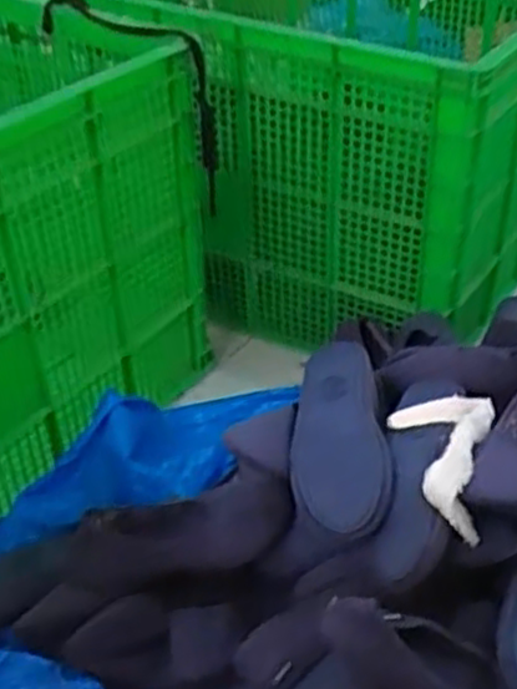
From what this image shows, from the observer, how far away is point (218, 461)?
1349 millimetres

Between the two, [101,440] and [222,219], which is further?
[222,219]

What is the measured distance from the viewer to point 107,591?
992 millimetres

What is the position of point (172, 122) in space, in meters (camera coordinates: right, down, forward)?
(-0.115, -0.304, 1.289)

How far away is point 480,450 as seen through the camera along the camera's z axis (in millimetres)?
873

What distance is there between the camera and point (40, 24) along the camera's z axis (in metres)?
1.44

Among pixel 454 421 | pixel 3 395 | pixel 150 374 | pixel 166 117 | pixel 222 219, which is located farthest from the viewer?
pixel 222 219

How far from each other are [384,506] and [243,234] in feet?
2.56

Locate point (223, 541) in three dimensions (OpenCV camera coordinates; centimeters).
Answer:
(-3.8, 21.8, 96.4)

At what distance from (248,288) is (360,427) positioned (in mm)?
731

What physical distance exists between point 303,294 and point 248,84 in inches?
13.98

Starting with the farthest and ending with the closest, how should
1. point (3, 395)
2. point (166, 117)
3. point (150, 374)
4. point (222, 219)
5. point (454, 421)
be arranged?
point (222, 219) > point (150, 374) > point (166, 117) > point (3, 395) > point (454, 421)

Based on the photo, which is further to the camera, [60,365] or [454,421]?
[60,365]

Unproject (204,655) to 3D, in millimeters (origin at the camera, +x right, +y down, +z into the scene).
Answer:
(-58, 337, 932)

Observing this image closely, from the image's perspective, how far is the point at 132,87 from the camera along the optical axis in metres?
1.18

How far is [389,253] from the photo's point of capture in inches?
55.32

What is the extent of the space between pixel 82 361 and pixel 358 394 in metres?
0.44

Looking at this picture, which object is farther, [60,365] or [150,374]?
[150,374]

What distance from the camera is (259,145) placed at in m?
1.45

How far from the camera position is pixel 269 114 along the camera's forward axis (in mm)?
1404

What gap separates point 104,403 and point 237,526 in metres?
0.38

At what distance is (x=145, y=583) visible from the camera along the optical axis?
98.4cm

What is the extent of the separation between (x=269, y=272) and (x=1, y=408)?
57.6 centimetres
